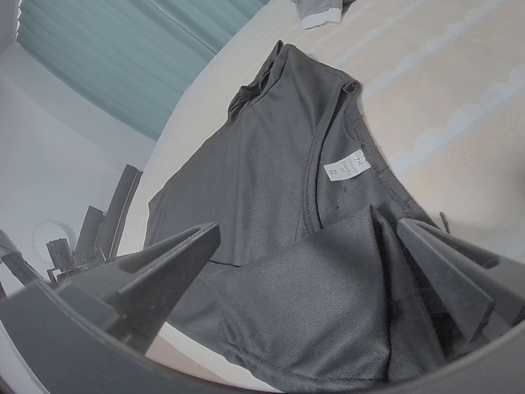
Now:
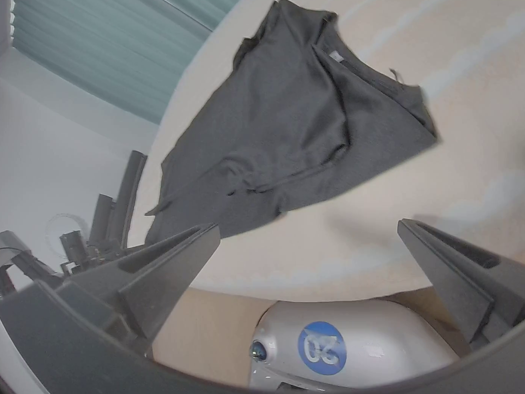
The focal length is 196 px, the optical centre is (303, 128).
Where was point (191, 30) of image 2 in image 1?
[194, 49]
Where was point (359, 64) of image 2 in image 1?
[394, 184]
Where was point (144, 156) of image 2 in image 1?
[138, 172]
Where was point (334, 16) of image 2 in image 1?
[357, 86]
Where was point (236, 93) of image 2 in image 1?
[230, 154]
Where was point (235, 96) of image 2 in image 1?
[229, 159]
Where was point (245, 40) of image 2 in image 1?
[243, 88]
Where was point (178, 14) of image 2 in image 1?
[182, 32]
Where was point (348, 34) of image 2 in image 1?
[377, 122]
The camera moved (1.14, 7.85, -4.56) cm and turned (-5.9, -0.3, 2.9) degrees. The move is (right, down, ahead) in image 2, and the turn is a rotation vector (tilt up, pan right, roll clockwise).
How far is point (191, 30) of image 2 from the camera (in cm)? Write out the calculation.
In image 1: (194, 49)
Lens distortion: too large to triangulate
Estimated depth ≈ 150.0 cm
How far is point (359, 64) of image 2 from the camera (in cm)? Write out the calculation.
In image 1: (394, 184)
Lens distortion: too large to triangulate
Estimated depth ≈ 16.6 cm
